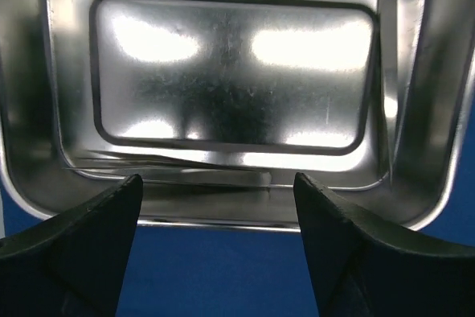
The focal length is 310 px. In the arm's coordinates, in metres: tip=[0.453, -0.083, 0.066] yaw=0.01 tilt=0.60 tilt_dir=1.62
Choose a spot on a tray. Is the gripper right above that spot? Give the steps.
Tray: pixel (21, 76)
Where the gripper would land: (224, 143)
Gap right in the picture ≈ -0.112 m
Gap up in the picture ≈ 0.044 m
Picture right, in the arm's axes = (cos(yaw), sin(yaw)) = (cos(0.01), sin(0.01)) = (1.000, 0.010)
Picture up, in the arm's axes = (-sin(yaw), cos(yaw)) = (-0.010, 1.000)
Move = gap right × picture right + gap up × picture up = -0.112 × (1.000, 0.010) + 0.044 × (-0.010, 1.000) = (-0.112, 0.043) m
New position = tip + move = (0.453, -0.083) + (-0.112, 0.043) = (0.341, -0.040) m
Distance to move = √((-0.112)² + 0.043²) = 0.120 m
Lined up (within 0.02 m)? 0.120 ≥ 0.02, so no
